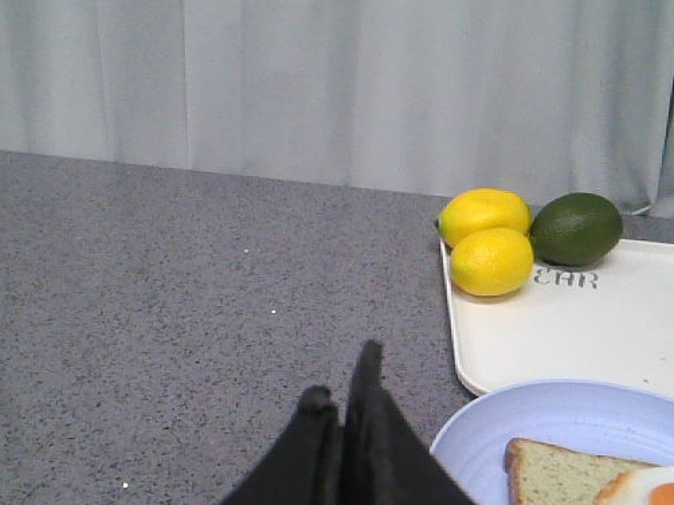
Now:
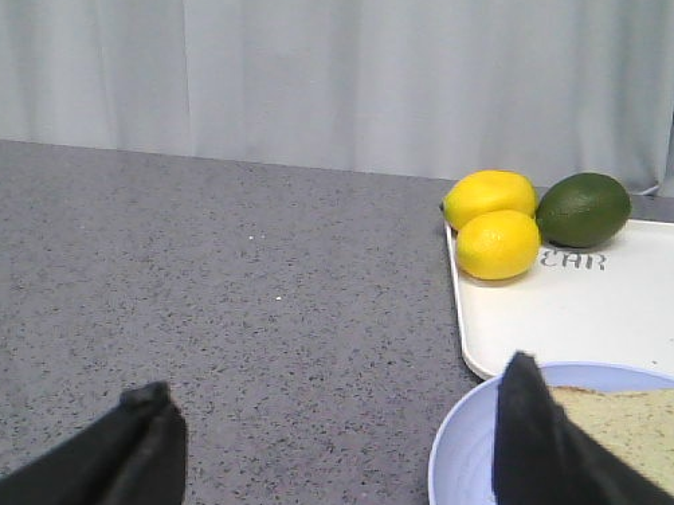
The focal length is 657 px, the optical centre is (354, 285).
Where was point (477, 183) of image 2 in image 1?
[471, 201]
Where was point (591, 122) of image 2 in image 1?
[584, 142]
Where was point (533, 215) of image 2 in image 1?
[527, 233]
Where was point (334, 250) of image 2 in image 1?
[330, 264]
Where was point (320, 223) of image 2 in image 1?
[315, 237]
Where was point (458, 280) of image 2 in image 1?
[452, 296]
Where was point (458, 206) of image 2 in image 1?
[453, 223]
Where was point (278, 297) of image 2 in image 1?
[273, 310]
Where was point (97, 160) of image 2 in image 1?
[94, 171]
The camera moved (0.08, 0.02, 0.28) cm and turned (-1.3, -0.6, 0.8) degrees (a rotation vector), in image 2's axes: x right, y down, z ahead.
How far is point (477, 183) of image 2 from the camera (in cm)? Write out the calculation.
Same point in image 1: (471, 201)
Lens distortion: small
Without the rotation = (471, 201) rotated by (1.3, 0.6, -0.8) degrees = (477, 184)
Parallax in y = 184 - 183 = 1 px, too small to triangulate
Depth: about 59.2 cm
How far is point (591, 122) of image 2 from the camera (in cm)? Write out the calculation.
Same point in image 1: (584, 142)
Lens distortion: small
Without the rotation = (584, 142) rotated by (1.3, 0.6, -0.8) degrees = (591, 122)
Parallax in x = 591 - 591 = 0 px, too small to triangulate
Depth: about 71.6 cm
